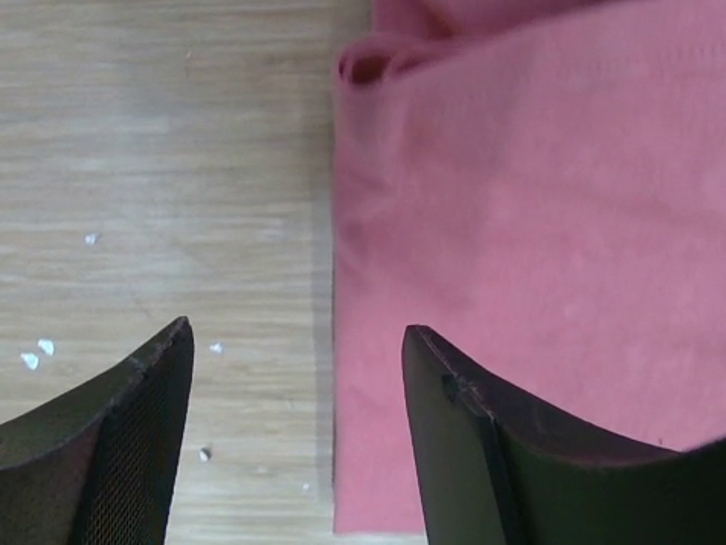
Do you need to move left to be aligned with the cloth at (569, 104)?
No
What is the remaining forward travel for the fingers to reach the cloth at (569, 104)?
Around 5.4 centimetres
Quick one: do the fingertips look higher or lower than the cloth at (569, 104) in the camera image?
Lower
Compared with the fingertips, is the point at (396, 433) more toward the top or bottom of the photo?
Bottom
